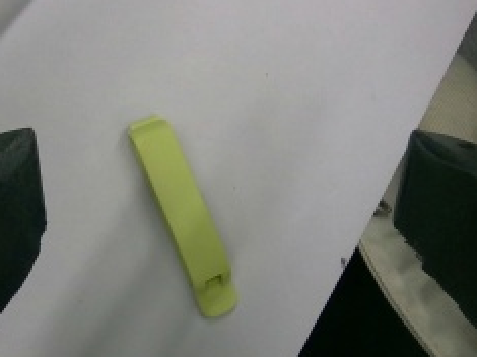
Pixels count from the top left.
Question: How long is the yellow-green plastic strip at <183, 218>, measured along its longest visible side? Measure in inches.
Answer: 2.7 inches

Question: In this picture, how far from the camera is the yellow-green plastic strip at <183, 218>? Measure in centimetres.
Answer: 13.8 centimetres

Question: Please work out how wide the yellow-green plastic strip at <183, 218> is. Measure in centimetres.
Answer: 1.4 centimetres

